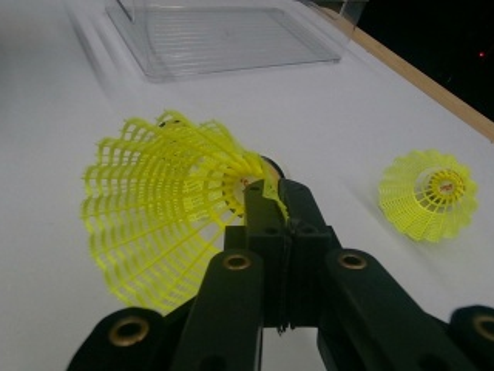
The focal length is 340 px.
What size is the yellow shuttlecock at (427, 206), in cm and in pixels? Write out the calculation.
True span: about 6.4 cm
Edges: (427, 150), (427, 240)
Span in the image = 240 - 150 = 90 px
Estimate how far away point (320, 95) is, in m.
0.36
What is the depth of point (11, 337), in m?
0.15
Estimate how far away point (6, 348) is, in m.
0.15
